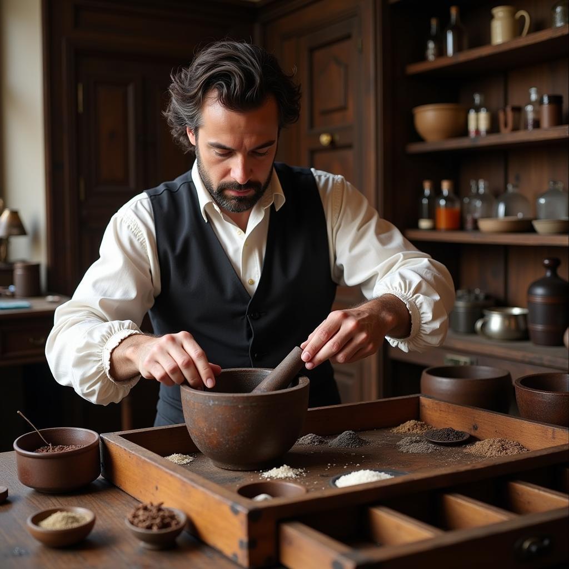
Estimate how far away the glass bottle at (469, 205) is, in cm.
345.7
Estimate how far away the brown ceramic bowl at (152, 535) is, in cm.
103.1
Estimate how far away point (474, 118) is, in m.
3.369
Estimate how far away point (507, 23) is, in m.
3.125
